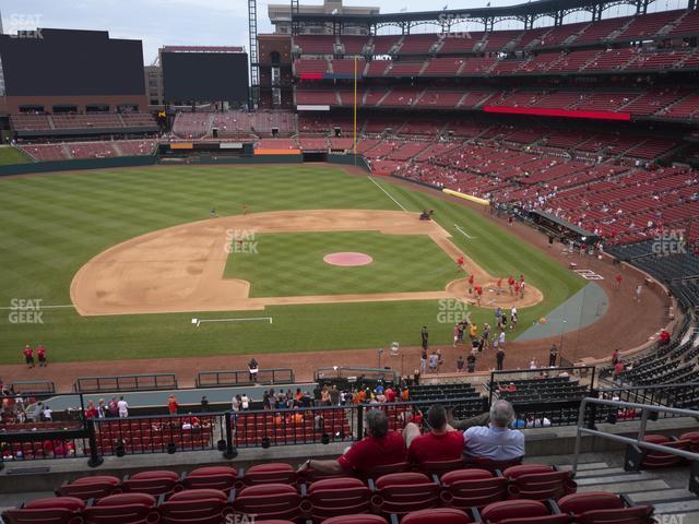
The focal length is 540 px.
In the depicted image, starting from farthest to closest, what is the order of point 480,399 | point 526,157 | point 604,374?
point 526,157 → point 604,374 → point 480,399

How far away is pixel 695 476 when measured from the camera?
23.5ft

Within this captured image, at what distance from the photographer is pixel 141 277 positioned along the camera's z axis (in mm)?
32906

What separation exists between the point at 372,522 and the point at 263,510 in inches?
52.4

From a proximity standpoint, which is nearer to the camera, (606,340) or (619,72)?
(606,340)

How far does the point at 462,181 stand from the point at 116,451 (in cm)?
5566

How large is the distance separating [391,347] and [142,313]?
1315 centimetres

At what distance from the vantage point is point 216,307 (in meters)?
29.0

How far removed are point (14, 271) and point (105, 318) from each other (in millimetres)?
10059

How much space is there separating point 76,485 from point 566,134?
66.8 metres

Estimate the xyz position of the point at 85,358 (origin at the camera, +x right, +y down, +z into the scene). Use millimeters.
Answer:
(-11593, 4248, 23891)

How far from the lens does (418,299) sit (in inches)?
1186

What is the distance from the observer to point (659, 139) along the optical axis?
53594mm

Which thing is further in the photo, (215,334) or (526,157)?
(526,157)

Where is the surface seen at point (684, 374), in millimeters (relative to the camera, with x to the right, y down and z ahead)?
(10585, 3574, 17188)

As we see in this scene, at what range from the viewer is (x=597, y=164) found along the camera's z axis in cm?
5447

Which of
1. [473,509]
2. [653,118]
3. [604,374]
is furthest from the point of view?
[653,118]

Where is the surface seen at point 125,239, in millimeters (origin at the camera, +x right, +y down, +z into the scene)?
(-16581, -1654, 40156)

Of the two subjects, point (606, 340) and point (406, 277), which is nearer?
point (606, 340)

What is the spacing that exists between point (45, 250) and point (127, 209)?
13.1 m

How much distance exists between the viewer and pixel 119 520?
5.77 meters

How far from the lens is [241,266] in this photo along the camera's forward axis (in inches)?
1374

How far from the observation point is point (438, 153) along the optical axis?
72875 millimetres
